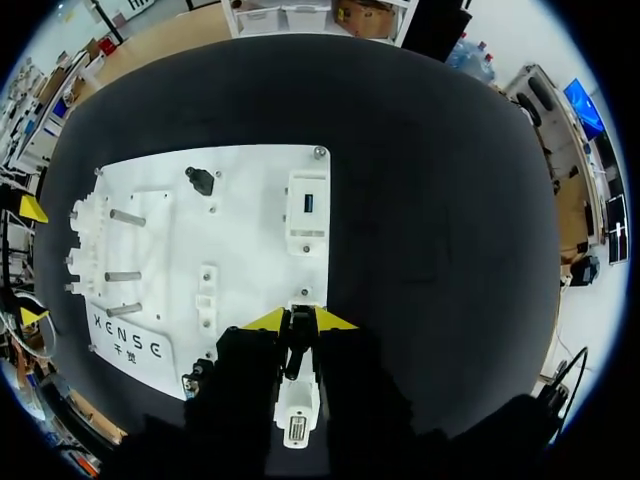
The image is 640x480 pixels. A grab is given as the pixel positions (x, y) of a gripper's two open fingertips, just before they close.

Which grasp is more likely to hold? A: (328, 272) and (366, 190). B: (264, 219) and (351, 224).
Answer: B

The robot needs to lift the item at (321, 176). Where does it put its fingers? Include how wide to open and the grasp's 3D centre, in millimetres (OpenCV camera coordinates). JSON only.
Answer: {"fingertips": [[273, 209], [342, 212]], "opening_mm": 50, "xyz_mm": [0, -17, 154]}

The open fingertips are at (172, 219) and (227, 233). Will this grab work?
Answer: No

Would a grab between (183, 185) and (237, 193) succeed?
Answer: Yes

